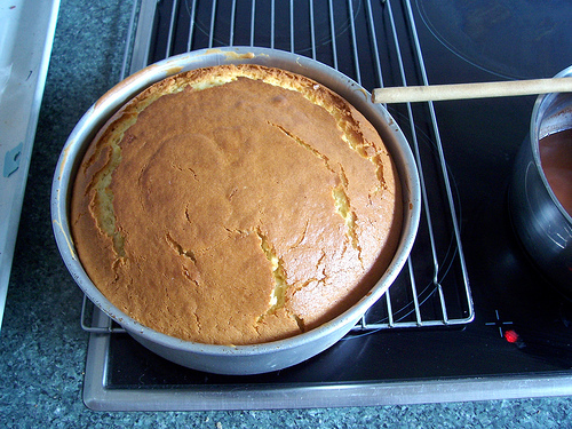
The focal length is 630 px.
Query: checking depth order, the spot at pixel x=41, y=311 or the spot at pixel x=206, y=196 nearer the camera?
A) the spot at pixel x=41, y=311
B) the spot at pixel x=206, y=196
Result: B)
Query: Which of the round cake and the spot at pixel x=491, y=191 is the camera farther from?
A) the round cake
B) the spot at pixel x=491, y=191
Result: B)
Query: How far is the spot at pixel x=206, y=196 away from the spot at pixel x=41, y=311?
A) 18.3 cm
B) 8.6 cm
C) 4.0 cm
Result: A)
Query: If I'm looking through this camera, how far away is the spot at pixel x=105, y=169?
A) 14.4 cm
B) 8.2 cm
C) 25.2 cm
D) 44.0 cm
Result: D)
